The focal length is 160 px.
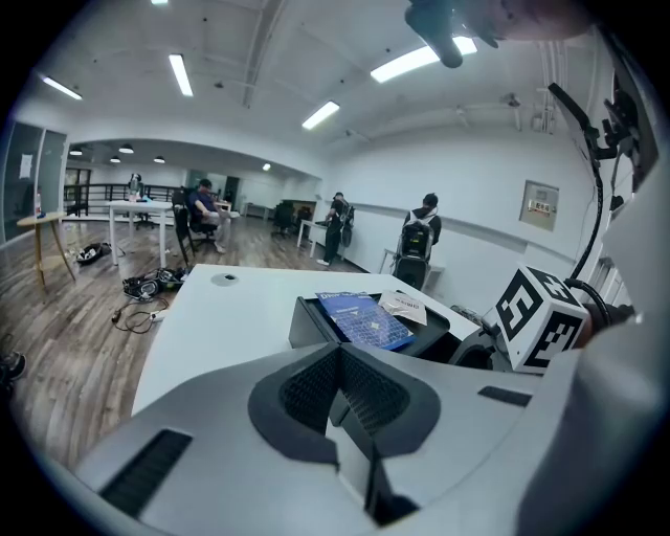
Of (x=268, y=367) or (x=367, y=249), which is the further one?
(x=367, y=249)

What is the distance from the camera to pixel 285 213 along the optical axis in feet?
14.457

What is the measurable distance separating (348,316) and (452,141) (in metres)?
3.162

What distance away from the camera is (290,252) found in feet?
10.863

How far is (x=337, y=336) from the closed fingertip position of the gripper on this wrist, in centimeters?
6.2

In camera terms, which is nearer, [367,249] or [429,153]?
[429,153]

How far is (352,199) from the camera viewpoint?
3.603m

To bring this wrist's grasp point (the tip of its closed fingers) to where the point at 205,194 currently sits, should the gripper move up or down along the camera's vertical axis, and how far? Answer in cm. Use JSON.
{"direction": "up", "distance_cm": 122.7}

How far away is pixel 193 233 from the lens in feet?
6.843

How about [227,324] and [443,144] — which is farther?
[443,144]

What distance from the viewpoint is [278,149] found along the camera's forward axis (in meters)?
3.365

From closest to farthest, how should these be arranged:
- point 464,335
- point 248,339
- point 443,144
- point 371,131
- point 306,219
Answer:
point 248,339, point 464,335, point 443,144, point 371,131, point 306,219

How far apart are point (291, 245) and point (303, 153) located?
256.3 centimetres

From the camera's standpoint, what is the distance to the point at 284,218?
14.545 feet

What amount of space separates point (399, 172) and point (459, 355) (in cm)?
324.7

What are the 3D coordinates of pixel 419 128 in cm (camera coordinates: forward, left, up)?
(218.5, -153.3, 257.4)

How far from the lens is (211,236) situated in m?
2.268

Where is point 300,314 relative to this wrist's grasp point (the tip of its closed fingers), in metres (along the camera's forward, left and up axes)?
(0.085, 0.054, -0.009)

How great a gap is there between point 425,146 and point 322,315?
3.310 m

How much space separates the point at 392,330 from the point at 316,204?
5.017 m

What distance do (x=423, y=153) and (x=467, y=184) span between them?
99.7 centimetres

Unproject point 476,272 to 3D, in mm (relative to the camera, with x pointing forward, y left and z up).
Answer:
(1715, -1876, -87)

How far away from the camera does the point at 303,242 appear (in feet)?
15.098

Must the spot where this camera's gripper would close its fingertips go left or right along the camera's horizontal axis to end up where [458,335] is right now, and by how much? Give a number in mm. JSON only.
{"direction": "right", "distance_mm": 327}

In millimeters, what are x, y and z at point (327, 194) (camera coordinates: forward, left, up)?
(4431, 286, 2132)

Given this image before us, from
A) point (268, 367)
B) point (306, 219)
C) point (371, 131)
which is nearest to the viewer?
point (268, 367)

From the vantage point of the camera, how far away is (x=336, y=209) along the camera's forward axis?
9.289 ft
